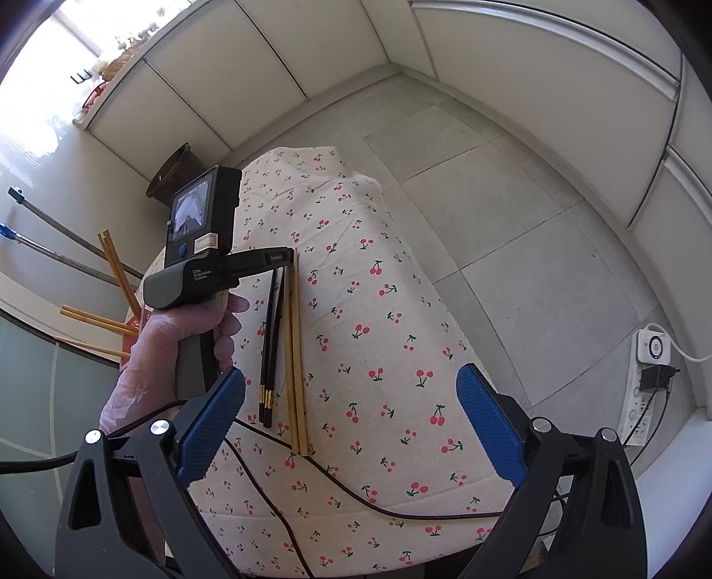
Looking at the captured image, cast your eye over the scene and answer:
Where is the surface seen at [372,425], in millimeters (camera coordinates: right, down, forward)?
(19, 114, 219)

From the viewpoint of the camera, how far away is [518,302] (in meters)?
0.44

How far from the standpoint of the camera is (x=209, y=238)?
0.18 m

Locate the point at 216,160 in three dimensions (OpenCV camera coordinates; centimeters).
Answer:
(-62.4, -61.8, 104.5)

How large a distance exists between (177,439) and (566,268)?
599 millimetres

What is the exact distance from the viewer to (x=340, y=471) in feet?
0.69

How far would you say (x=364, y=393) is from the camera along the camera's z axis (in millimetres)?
234

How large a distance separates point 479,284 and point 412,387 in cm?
34.6

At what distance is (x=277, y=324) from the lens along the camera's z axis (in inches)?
11.88

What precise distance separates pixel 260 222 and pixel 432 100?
2.698ft

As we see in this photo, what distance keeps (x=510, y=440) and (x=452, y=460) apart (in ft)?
0.48

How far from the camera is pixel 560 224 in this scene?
44.7cm

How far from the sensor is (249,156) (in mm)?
1101

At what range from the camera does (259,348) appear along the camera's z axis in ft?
0.99

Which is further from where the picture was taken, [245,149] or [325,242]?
[245,149]

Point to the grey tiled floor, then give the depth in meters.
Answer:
(512, 232), 0.493 meters

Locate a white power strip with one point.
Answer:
(645,392)

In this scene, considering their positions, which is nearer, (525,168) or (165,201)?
(525,168)

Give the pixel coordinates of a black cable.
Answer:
(355, 495)

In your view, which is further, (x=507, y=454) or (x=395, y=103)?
(x=395, y=103)
